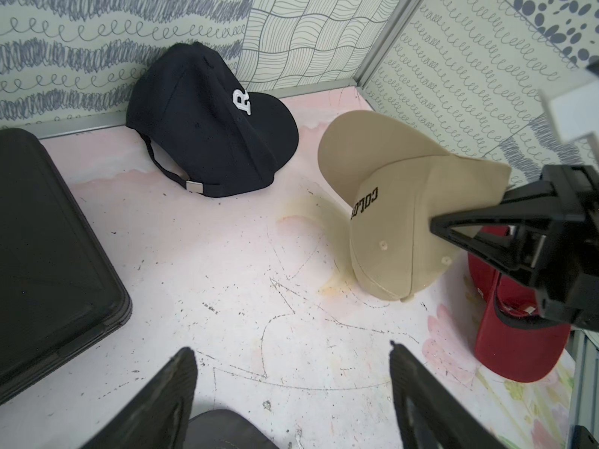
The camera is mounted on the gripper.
Prompt: how much left or right till im lined up with the silver strap buckle at (x=193, y=186)
Response: 0.124 m left.

Prompt: Verify: TCP axis passes within 0.05 m of the beige baseball cap at (x=397, y=216).
Response: No.

Prompt: how far forward must the claw go to be level with the black tool case at (x=15, y=239)
Response: 0.099 m.

Prompt: Work out how far left or right the black tool case at (x=15, y=239) is from the claw.
Response: 0.207 m left.

